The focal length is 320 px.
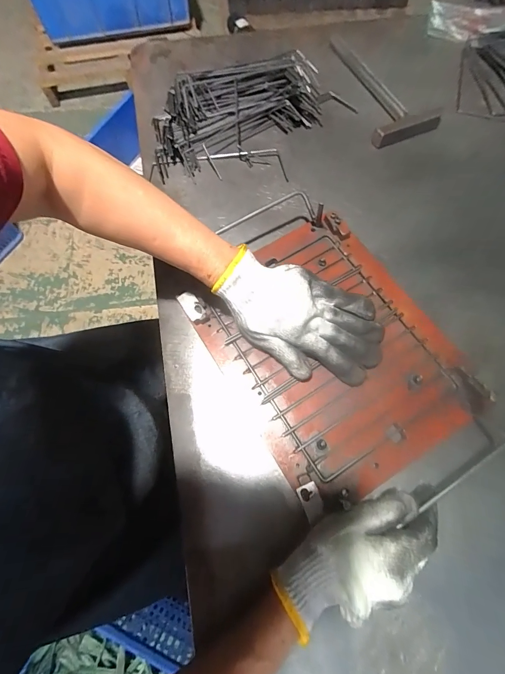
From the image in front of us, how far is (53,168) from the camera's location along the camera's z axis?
0.259 m

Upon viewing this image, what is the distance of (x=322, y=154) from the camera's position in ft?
1.626

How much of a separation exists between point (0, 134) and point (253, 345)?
0.279 metres

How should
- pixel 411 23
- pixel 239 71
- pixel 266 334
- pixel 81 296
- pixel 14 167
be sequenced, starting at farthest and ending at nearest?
pixel 81 296 → pixel 411 23 → pixel 239 71 → pixel 266 334 → pixel 14 167

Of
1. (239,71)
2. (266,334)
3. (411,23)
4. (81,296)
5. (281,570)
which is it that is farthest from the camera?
(81,296)

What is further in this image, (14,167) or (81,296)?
(81,296)

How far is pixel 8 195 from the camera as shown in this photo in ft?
0.767

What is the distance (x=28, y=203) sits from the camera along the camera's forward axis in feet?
0.878

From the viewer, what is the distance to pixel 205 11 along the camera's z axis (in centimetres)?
176.6

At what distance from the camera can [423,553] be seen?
0.855 feet

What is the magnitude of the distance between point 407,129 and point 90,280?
1.132 metres

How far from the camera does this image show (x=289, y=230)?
0.443 m

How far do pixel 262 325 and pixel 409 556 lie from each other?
235 millimetres

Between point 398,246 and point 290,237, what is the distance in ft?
0.470

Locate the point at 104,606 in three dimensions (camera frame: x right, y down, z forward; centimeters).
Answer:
(-17.1, 31.2, 37.3)

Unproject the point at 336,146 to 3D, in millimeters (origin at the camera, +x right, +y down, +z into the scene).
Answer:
(132, -298, 503)

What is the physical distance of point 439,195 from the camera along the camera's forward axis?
0.453 meters

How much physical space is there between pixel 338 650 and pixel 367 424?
202 mm

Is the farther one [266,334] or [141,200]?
[266,334]

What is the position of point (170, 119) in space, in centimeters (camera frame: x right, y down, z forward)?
(-13.0, -34.5, 50.9)

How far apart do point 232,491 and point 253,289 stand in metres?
0.216

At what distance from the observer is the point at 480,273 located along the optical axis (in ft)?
1.355

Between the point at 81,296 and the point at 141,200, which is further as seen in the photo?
the point at 81,296
